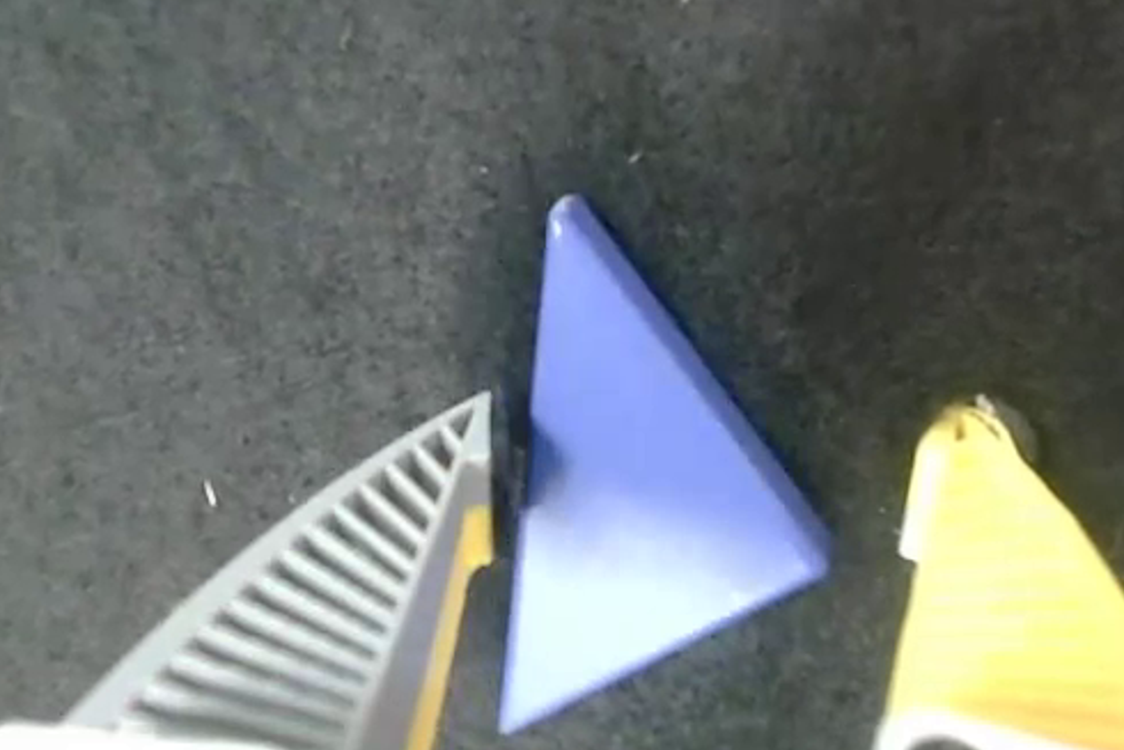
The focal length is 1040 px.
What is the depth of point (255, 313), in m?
0.123
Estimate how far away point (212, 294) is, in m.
0.124
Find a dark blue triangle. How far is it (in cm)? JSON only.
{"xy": [641, 480], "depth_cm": 11.6}
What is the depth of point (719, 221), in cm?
11.1
